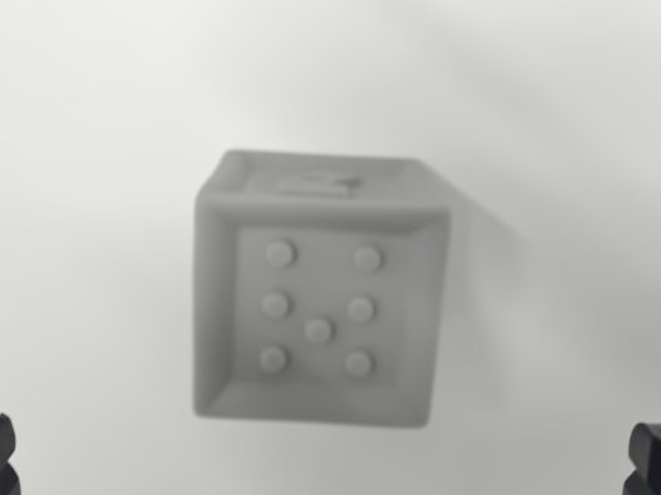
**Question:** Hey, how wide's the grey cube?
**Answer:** 5.4 cm

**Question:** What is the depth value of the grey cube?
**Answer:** 16.9 cm

